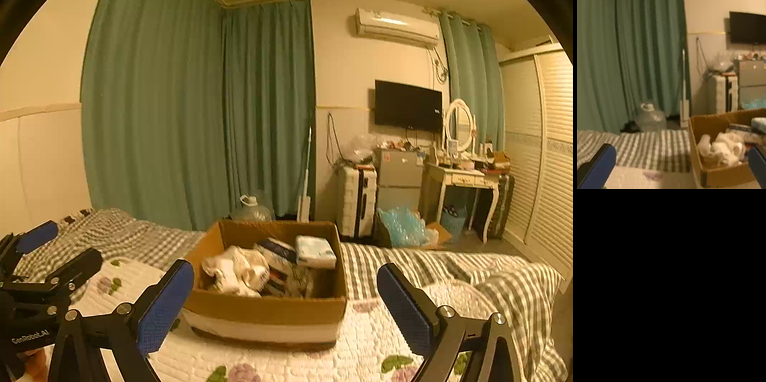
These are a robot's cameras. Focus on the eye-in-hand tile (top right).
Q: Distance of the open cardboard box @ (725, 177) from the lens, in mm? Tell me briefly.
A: From where the picture was taken, the open cardboard box @ (725, 177) is about 214mm away.
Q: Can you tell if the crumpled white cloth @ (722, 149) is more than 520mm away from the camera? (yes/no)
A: No
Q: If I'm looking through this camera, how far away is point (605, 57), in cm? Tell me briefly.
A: The z-distance from the camera to point (605, 57) is 165.1cm.
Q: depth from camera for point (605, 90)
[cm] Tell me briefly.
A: Seen from the camera, point (605, 90) lies at a depth of 162.4cm.
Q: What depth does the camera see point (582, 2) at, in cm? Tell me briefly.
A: Seen from the camera, point (582, 2) lies at a depth of 112.5cm.
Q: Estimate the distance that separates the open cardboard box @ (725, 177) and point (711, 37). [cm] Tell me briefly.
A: Between the open cardboard box @ (725, 177) and point (711, 37), the distance is 199.2cm.
